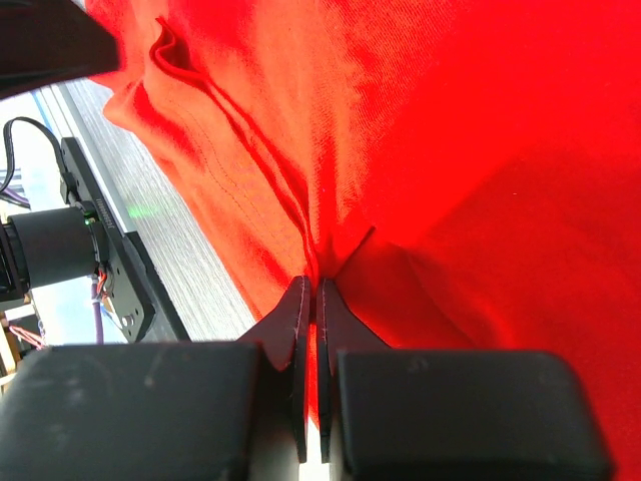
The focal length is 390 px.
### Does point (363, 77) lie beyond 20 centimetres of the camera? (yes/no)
no

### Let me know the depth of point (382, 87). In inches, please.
5 inches

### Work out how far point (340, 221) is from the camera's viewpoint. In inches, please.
5 inches

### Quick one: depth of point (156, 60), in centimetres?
18 centimetres

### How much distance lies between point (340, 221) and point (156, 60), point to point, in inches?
5 inches

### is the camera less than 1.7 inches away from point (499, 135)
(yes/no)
no

